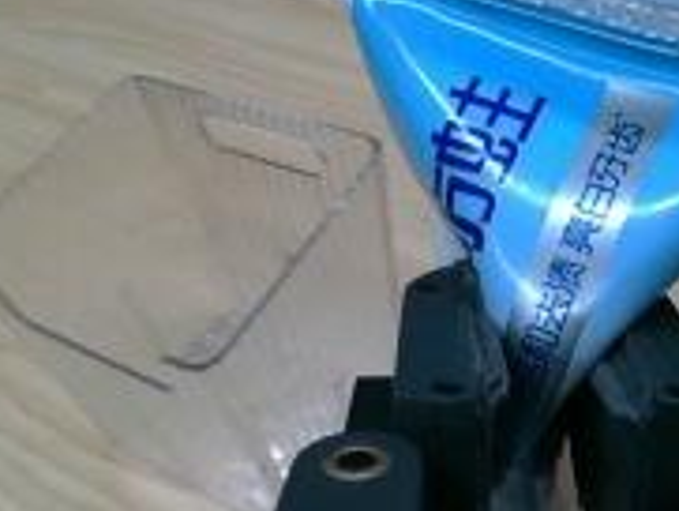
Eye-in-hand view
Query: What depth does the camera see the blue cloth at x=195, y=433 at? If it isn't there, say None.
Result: None
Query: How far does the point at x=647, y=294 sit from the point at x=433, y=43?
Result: Roughly 3.8 centimetres.
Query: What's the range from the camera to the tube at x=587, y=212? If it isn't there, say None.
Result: 8.4 centimetres or so.
